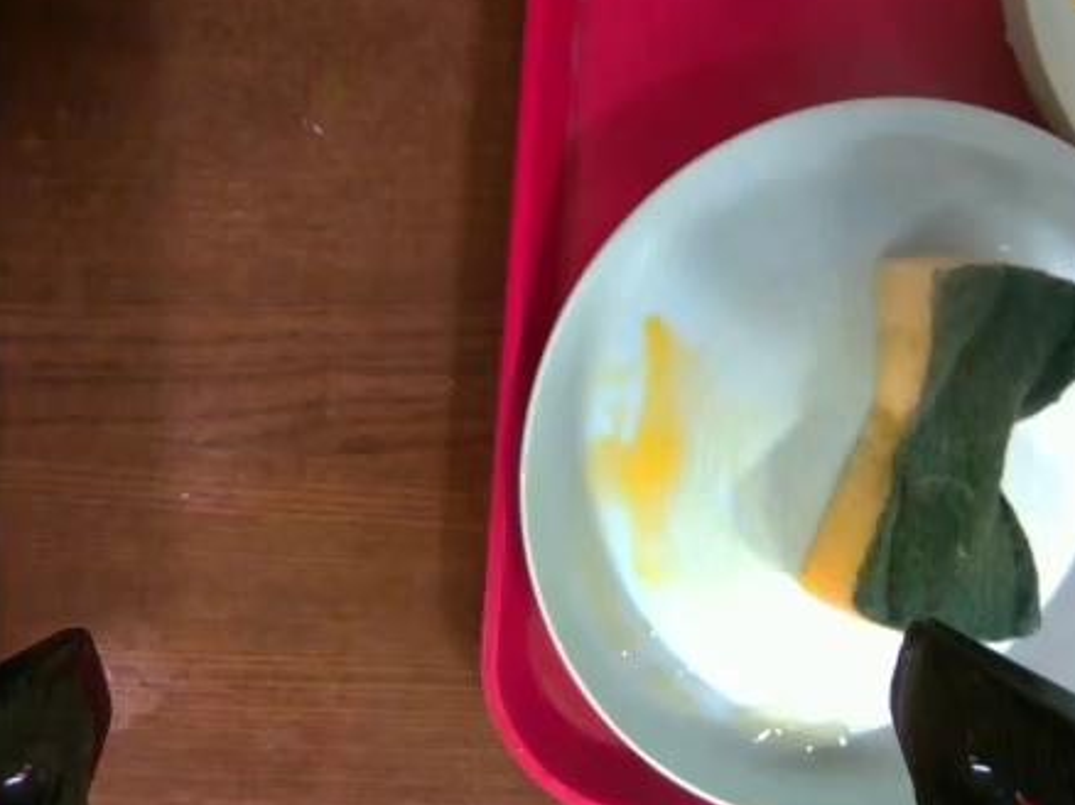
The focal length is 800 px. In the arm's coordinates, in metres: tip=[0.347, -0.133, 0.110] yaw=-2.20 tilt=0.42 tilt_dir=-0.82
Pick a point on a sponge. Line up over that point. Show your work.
Sponge: at (997, 332)
Going straight down, the gripper lands at: (464, 493)
Offset right in the picture ~ 0.124 m
Offset up in the picture ~ 0.044 m
Picture right, in the arm's axes = (cos(yaw), sin(yaw)) = (cos(-2.20), sin(-2.20)) = (-0.589, -0.808)
Picture up, in the arm's axes = (-sin(yaw), cos(yaw)) = (0.808, -0.589)
Move = offset right * picture right + offset up * picture up = 0.124 * (-0.589, -0.808) + 0.044 * (0.808, -0.589) = (-0.037, -0.126) m
Target = tip + move = (0.347, -0.133) + (-0.037, -0.126) = (0.310, -0.259) m
Distance to move = sqrt((-0.037)**2 + (-0.126)**2) = 0.131 m
Lined up already (within 0.02 m)? 0.131 >= 0.02, so no
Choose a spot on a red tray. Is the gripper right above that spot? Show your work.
Red tray: at (690, 38)
Going straight down, the gripper lands at: (464, 493)
Offset right in the picture ~ 0.058 m
Offset up in the picture ~ 0.121 m
Picture right, in the arm's axes = (cos(yaw), sin(yaw)) = (cos(-2.20), sin(-2.20)) = (-0.589, -0.808)
Picture up, in the arm's axes = (-sin(yaw), cos(yaw)) = (0.808, -0.589)
Move = offset right * picture right + offset up * picture up = 0.058 * (-0.589, -0.808) + 0.121 * (0.808, -0.589) = (0.064, -0.118) m
Target = tip + move = (0.347, -0.133) + (0.064, -0.118) = (0.411, -0.251) m
Distance to move = sqrt(0.064**2 + (-0.118)**2) = 0.134 m
Lined up (within 0.02 m)? 0.134 >= 0.02, so no
